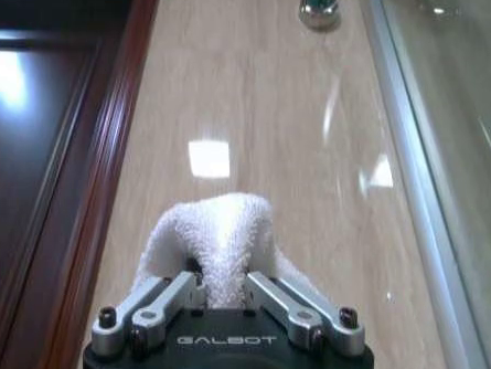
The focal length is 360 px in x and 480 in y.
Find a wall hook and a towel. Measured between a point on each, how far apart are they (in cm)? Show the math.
Wall hook: pixel (319, 6), depth ~ 83.3 cm
Towel: pixel (216, 233), depth ~ 20.3 cm
Gap across the image ~ 40.3 cm
Depth gap = 83.3 - 20.3 = 63.0 cm
Straight-line distance = sqrt(gap across the image**2 + depth gap**2) = sqrt(40.3**2 + 63.0**2) = 74.8 cm
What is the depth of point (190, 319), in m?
0.15
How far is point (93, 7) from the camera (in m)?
1.07
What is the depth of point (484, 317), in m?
0.46
